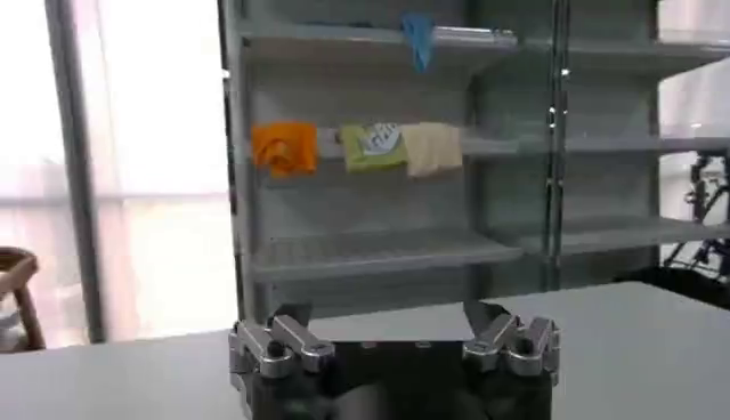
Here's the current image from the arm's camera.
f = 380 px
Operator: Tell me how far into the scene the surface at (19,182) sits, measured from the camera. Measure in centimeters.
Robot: 150.9 cm.
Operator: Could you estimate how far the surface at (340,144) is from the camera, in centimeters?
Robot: 114.1 cm.
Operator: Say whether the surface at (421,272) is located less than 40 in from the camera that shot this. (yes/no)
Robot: No.
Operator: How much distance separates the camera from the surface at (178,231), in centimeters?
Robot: 160.9 cm.
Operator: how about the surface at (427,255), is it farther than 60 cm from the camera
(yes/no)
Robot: Yes.
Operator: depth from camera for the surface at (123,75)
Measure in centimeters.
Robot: 151.3 cm.
